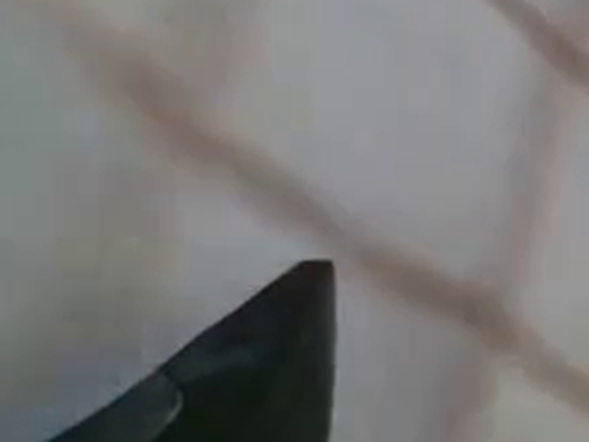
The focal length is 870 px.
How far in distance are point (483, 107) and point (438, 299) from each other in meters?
0.038

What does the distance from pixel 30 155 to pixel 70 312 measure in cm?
2.2

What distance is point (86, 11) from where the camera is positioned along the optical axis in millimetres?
127

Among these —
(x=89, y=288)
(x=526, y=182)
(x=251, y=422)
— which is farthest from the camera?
(x=526, y=182)

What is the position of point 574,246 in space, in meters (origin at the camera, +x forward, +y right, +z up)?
(0.168, 0.056, -0.005)

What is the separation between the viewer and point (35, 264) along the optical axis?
0.121 m

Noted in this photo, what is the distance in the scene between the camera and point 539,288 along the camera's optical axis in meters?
0.163

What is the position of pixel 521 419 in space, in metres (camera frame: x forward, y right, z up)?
(0.158, 0.042, -0.036)

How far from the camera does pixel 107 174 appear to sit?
12.7cm

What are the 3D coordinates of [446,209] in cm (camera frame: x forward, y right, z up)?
(15.4, 2.8, 0.2)

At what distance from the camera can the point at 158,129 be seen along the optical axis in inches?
5.13

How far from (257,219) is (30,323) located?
0.036m

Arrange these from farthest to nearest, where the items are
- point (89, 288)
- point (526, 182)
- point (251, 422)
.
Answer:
point (526, 182)
point (89, 288)
point (251, 422)

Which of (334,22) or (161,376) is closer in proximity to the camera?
(161,376)

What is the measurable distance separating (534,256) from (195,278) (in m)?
0.068

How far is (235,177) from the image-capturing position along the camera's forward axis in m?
0.135

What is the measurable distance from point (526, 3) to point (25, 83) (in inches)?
3.87

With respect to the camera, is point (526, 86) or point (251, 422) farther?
point (526, 86)

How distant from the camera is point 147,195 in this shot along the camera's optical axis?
0.129 m

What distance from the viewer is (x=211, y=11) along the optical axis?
0.136 m

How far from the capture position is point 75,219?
12.4 cm

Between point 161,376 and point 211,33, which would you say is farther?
point 211,33

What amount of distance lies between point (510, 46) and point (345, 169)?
0.047 metres
